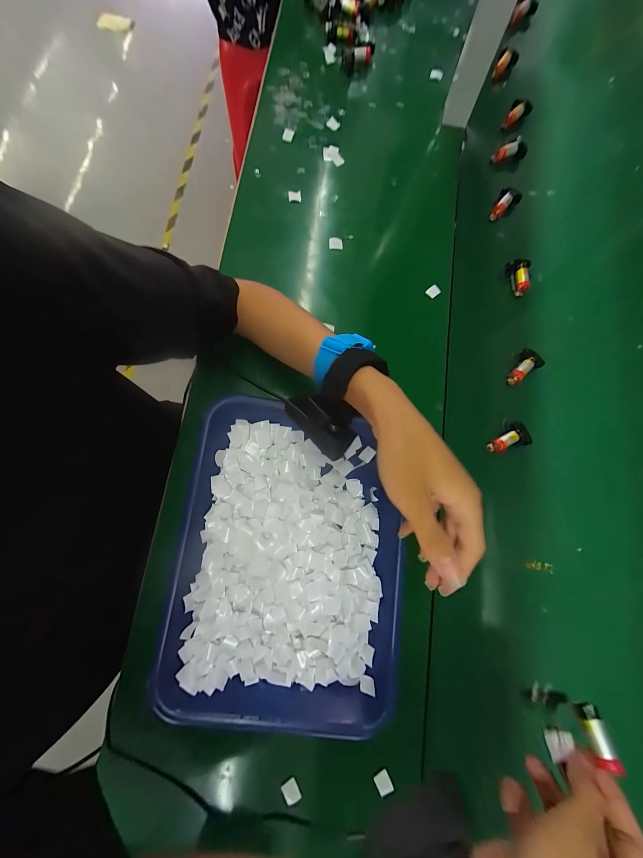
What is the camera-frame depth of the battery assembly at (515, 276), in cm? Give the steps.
Opposite edges: (517, 259), (517, 297)
Actual size across the line of sight ≈ 5.7 cm
Apparent size = 297 - 259 = 38 px
Focal length ≈ 290 px
Depth = focal length × actual size / apparent size = 290 × 5.7 / 38 = 43.5 cm
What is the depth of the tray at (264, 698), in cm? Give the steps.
Opposite edges: (271, 399), (273, 733)
Actual size across the line of sight ≈ 38.6 cm
Apparent size = √((273 - 271)² + (733 - 399)²) = 334 px
Depth = focal length × actual size / apparent size = 290 × 38.6 / 334 = 33.5 cm
